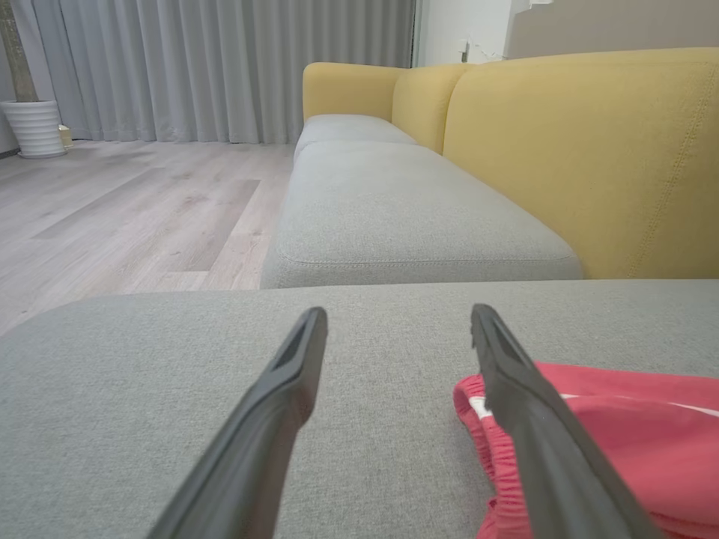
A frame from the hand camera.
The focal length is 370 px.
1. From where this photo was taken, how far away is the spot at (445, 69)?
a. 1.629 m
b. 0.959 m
a.
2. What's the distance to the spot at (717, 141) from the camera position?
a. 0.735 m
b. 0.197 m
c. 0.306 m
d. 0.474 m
d.
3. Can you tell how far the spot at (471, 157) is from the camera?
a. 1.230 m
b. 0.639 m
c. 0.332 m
a.
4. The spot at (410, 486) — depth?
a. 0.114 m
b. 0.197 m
b.
